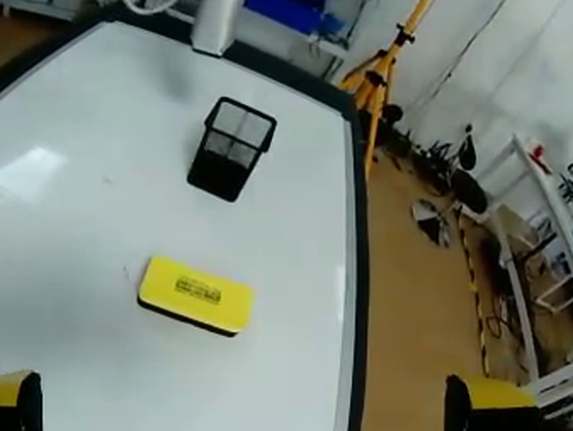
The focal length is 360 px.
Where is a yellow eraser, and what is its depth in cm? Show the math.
Position in the image: (194, 297)
Opposite edges: (142, 278), (249, 315)
Apparent span = sqrt((249 - 142)^2 + (315 - 278)^2) = 113 px
True span: about 11.0 cm
Distance = focal length * true span / apparent span = 360 * 11.0 / 113 = 35.0 cm
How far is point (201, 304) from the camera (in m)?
0.339
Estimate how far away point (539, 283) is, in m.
2.258
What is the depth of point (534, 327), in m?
1.686
